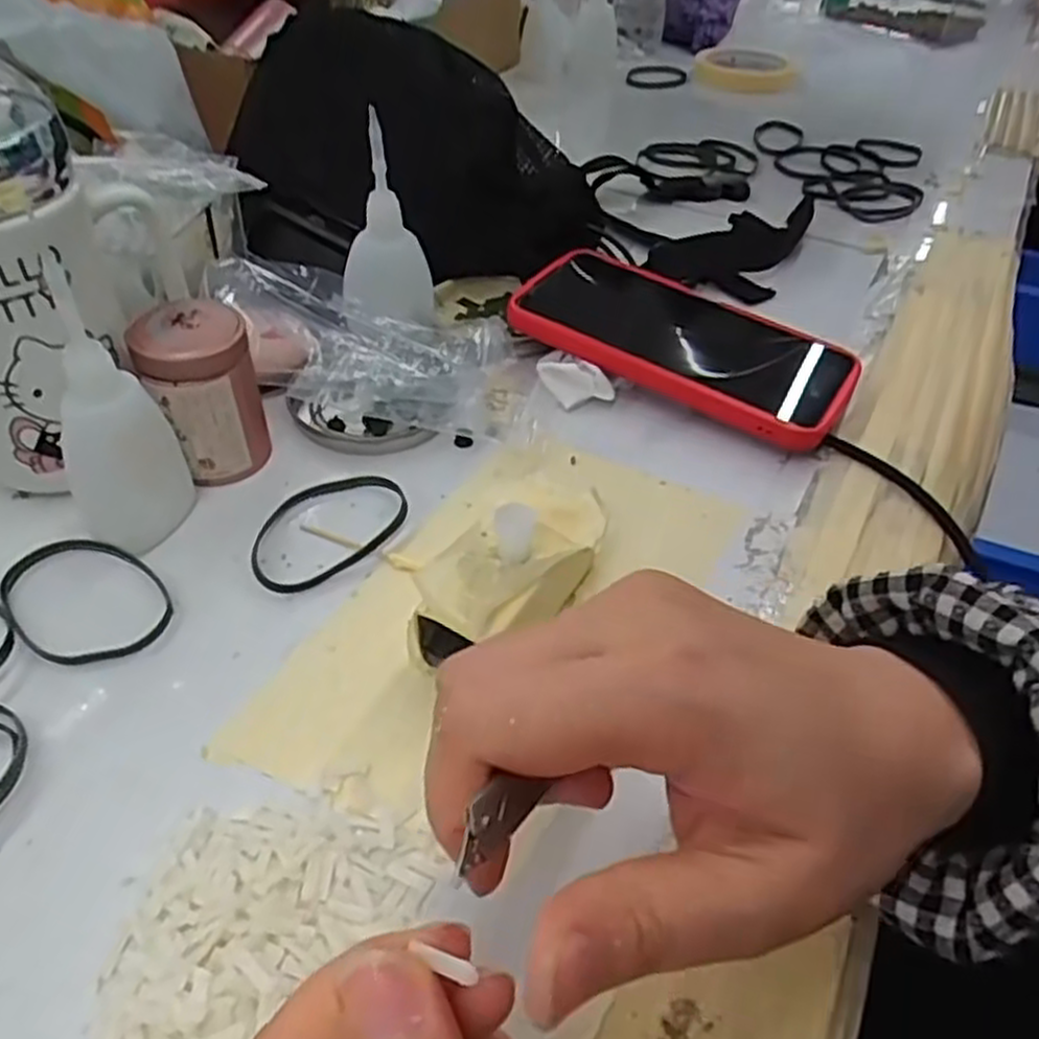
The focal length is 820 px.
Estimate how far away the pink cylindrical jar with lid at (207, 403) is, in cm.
34.3
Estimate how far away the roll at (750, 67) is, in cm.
87.3
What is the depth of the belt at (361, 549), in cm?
33.3
